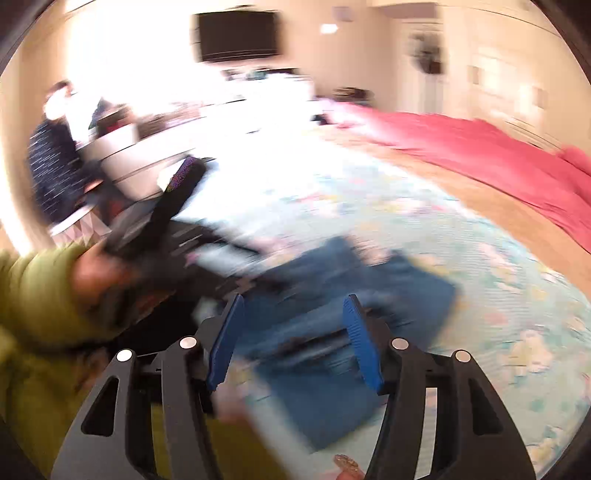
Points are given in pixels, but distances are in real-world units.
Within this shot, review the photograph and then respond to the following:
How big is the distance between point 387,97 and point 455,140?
2.810m

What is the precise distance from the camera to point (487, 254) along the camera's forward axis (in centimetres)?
28.3

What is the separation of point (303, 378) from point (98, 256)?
0.193 metres

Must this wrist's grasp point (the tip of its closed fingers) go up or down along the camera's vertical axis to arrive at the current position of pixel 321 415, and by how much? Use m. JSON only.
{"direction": "down", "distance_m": 0.106}

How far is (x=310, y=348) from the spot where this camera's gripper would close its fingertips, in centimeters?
9.0

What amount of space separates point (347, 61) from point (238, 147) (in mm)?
2220

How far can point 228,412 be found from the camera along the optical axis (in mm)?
174

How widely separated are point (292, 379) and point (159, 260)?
0.492 feet

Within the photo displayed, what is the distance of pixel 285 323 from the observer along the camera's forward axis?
8.57 inches

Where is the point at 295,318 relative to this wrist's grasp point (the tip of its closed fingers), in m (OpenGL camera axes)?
(0.001, -0.039, -0.090)

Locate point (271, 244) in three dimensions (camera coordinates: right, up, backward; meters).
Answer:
(-0.034, -0.002, -0.351)

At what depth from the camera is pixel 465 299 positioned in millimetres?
227

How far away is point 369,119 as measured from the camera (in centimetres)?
80.1

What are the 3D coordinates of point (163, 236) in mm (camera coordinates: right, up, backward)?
(-90, 4, -138)

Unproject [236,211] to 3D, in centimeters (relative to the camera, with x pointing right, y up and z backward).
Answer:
(-11.4, 6.3, -43.9)

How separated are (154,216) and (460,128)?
1.044 meters

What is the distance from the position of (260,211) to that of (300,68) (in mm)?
2106

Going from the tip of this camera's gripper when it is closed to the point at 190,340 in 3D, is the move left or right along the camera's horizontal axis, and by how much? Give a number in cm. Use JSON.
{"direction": "left", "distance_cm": 4.0}

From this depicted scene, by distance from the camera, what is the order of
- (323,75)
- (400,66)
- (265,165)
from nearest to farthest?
(265,165)
(323,75)
(400,66)

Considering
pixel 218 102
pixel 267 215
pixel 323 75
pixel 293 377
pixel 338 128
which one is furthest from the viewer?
pixel 323 75

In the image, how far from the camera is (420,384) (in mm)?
51

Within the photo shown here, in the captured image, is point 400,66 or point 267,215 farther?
point 400,66

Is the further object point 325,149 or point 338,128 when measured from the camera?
point 338,128

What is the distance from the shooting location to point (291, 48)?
5.129ft

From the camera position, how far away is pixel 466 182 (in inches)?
20.00

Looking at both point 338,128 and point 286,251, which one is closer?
point 286,251

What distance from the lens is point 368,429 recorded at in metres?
0.133
